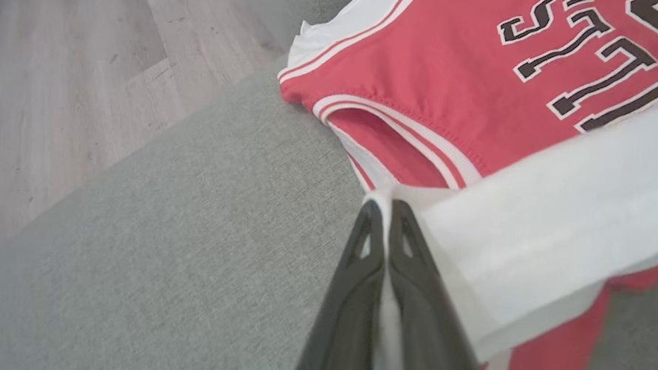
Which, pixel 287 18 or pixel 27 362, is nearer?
pixel 27 362

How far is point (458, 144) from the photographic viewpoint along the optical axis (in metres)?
0.174

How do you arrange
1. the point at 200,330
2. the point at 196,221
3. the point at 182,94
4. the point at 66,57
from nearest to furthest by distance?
the point at 200,330, the point at 196,221, the point at 182,94, the point at 66,57

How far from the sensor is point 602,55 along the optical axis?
0.563ft

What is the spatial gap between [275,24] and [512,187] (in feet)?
1.704

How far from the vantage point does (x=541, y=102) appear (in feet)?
0.573

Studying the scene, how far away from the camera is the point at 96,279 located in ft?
0.799

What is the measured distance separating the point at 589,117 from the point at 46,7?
187.5 cm

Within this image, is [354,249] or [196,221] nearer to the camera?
[354,249]

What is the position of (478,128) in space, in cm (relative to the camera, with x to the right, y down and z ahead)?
(7.6, -2.9, 17.6)

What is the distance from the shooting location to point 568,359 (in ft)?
0.410

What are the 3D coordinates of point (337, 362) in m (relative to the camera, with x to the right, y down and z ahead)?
(0.001, 0.030, 0.060)

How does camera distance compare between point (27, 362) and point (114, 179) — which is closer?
point (27, 362)

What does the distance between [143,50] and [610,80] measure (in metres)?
1.183

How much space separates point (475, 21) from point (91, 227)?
0.297 meters

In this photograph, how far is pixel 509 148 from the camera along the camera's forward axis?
16.5cm

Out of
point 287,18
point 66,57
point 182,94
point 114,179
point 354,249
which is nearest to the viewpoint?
point 354,249

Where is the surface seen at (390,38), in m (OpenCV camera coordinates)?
(0.042, -0.101, 0.243)

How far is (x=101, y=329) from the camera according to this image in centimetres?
22.2

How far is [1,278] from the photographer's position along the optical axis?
0.951 ft

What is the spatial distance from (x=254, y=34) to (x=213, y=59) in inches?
4.84

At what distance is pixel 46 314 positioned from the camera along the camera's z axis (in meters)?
0.247

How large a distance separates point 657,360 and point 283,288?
0.534ft
